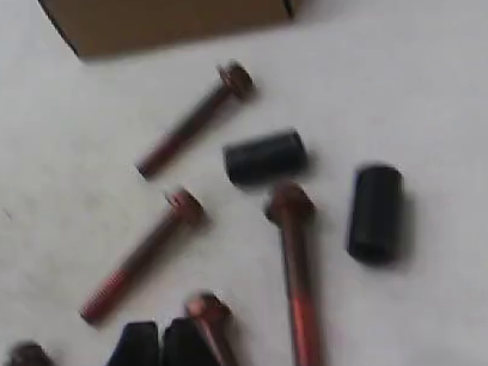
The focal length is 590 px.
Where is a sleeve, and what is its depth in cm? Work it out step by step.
Location: (264, 157)
Edges: (225, 170), (305, 150)
Size in pixels = √((305 - 225)² + (170 - 150)²) = 82 px
True size ≈ 3.4 cm
Depth = focal length × true size / size in pixels = 590 × 3.4 / 82 = 24.5 cm
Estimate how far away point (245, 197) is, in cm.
24.9
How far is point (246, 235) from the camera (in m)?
0.24
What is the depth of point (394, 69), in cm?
26.4
